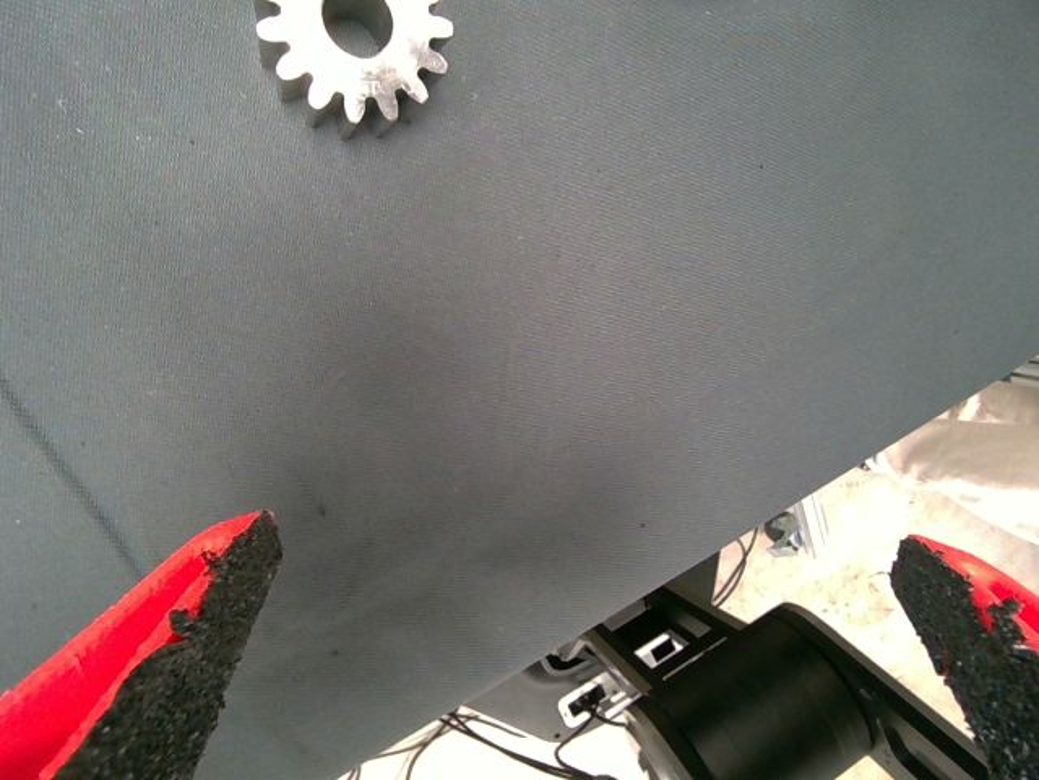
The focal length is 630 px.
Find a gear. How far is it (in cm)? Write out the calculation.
Pixel: (315, 69)
Edges: (275, 68), (445, 68)
Apparent size = 445 - 275 = 170 px
Real size ≈ 3.7 cm
Distance = focal length * real size / apparent size = 630 * 3.7 / 170 = 13.7 cm
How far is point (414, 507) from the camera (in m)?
0.190
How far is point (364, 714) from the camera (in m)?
0.198
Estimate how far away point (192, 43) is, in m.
0.146
